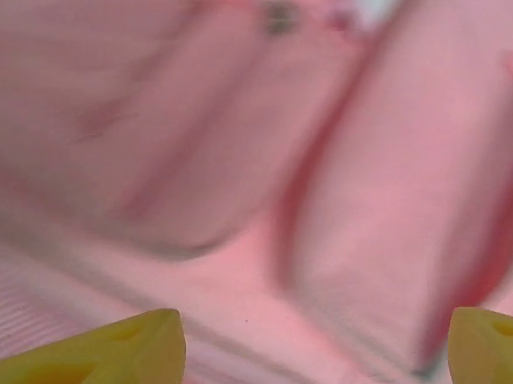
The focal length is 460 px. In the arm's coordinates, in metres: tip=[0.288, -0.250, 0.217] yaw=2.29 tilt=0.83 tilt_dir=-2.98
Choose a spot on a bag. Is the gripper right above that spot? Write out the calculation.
Bag: pixel (164, 97)
Where the gripper would land: (200, 304)
Offset right in the image ≈ -0.019 m
Offset up in the image ≈ 0.072 m
Image right, in the arm's axes = (cos(yaw), sin(yaw)) = (cos(2.29), sin(2.29)) = (-0.659, 0.752)
Image up, in the arm's axes = (-sin(yaw), cos(yaw)) = (-0.752, -0.659)
Move = offset right × image right + offset up × image up = -0.019 × (-0.659, 0.752) + 0.072 × (-0.752, -0.659) = (-0.042, -0.062) m
New position = tip + move = (0.288, -0.250) + (-0.042, -0.062) = (0.246, -0.312) m
Distance to move = √((-0.042)² + (-0.062)²) = 0.075 m
Lined up (within 0.02 m)? 0.075 ≥ 0.02, so no
